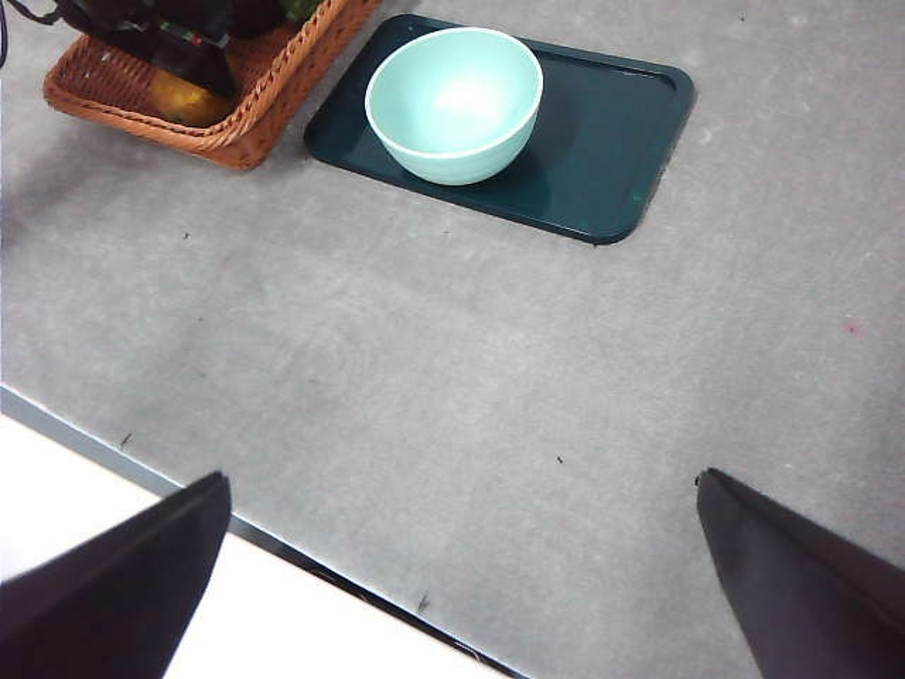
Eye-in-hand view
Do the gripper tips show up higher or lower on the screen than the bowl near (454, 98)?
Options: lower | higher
lower
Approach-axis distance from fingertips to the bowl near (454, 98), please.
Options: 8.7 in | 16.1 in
16.1 in
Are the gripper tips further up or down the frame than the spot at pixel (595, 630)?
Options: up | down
up
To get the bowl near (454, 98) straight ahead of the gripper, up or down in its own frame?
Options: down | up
up
